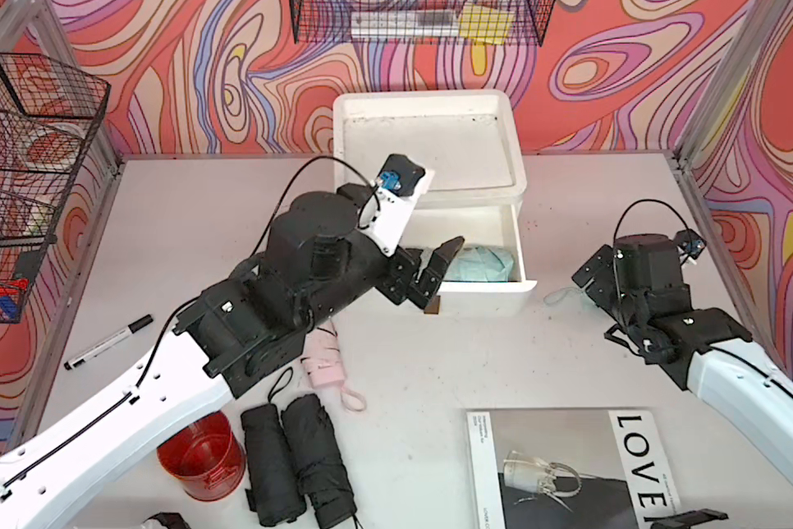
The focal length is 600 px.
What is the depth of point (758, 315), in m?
1.03
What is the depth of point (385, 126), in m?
0.94
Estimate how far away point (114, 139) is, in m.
1.22
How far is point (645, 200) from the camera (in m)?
0.69
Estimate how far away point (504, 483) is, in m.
0.79
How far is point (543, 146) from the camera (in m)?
1.26
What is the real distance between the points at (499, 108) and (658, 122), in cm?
48.0
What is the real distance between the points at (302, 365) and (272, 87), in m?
0.53
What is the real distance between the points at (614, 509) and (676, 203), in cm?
62.2
